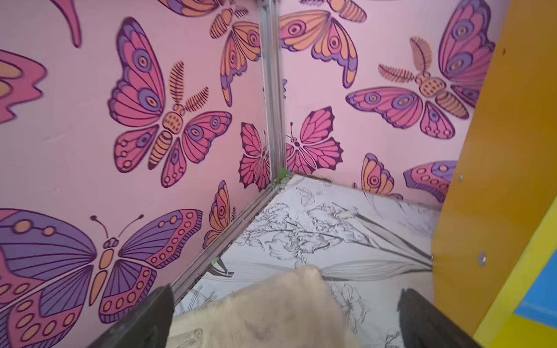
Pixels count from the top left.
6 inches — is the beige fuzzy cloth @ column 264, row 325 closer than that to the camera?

No.

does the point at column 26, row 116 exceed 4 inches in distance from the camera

Yes.

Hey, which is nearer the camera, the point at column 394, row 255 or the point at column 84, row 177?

point at column 84, row 177

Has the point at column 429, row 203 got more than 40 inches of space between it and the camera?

No.

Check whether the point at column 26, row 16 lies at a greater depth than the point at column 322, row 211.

No.

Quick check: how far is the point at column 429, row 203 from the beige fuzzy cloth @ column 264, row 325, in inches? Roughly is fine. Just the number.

16

